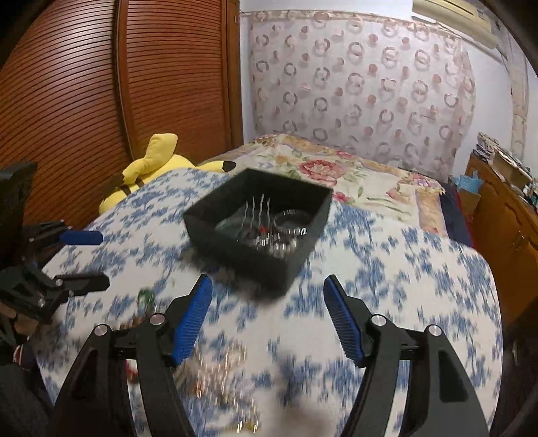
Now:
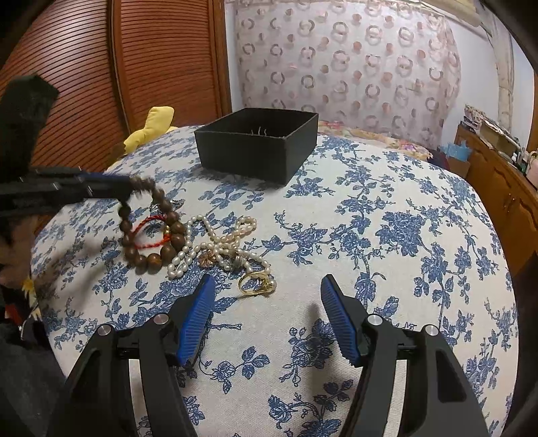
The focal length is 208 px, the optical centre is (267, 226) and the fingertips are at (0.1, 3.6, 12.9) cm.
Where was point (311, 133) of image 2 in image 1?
[322, 220]
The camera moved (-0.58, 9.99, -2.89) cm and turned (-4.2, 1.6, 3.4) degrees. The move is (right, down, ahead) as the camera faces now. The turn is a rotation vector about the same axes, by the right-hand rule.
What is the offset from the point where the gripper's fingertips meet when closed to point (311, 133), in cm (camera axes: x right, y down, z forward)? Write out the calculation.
Same point in image 1: (322, 220)
Lens distortion: too large to triangulate
Depth by eye ≈ 25.8 cm
Right of the camera ≈ 5.9 cm
Down from the camera ≈ -12.6 cm
From the fingertips = (right, down, depth) - fingertips = (5.9, -12.6, 25.8) - (0.1, 3.6, 12.9) = (5.8, -16.2, 12.9) cm
Between the fingers? no
